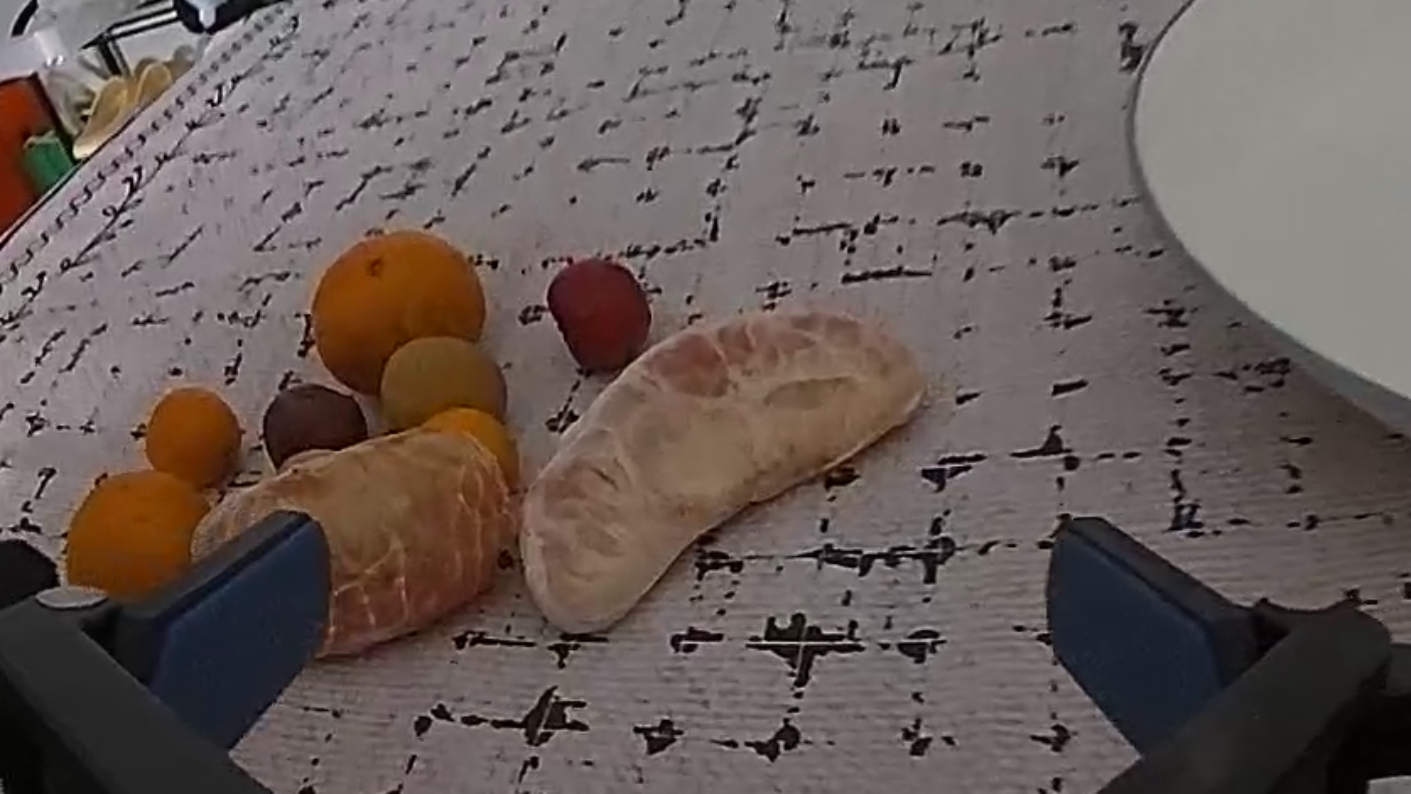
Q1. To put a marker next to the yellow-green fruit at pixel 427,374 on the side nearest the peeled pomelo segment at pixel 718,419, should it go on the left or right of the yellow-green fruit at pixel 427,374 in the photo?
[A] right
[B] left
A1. A

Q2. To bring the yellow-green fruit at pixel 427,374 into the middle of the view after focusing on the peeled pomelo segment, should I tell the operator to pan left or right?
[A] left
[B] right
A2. A

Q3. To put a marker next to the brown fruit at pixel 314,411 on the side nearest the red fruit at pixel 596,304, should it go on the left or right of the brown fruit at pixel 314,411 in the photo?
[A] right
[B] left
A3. A

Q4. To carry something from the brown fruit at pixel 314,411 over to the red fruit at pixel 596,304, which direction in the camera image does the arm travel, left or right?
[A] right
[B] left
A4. A

